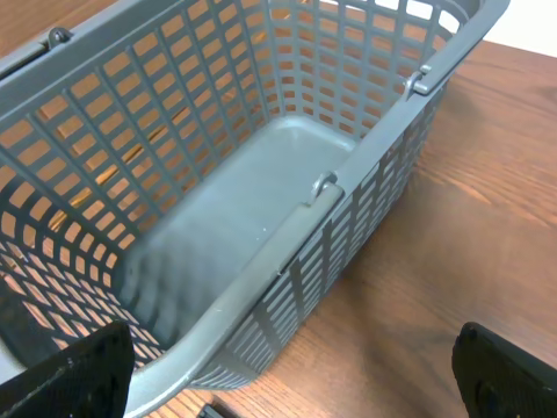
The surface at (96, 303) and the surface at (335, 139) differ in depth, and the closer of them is the surface at (96, 303).
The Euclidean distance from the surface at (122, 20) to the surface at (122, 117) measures 9.2 centimetres.
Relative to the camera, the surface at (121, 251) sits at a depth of 46.9 centimetres.
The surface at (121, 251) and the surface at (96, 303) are 10.2 centimetres apart.
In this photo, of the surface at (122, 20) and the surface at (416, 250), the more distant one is the surface at (416, 250).
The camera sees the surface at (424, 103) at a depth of 23.2 centimetres.
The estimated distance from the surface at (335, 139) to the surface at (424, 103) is 31.8 centimetres.
